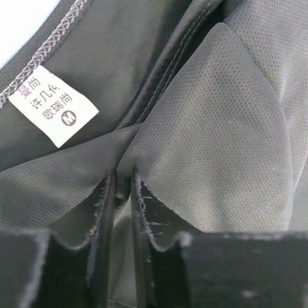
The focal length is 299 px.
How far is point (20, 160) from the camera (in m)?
0.137
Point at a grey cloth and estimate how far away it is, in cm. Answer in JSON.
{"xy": [222, 112], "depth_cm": 13.9}
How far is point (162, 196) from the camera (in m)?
0.148
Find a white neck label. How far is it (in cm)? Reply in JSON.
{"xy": [53, 106], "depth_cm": 12.9}
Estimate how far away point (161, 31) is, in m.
0.134
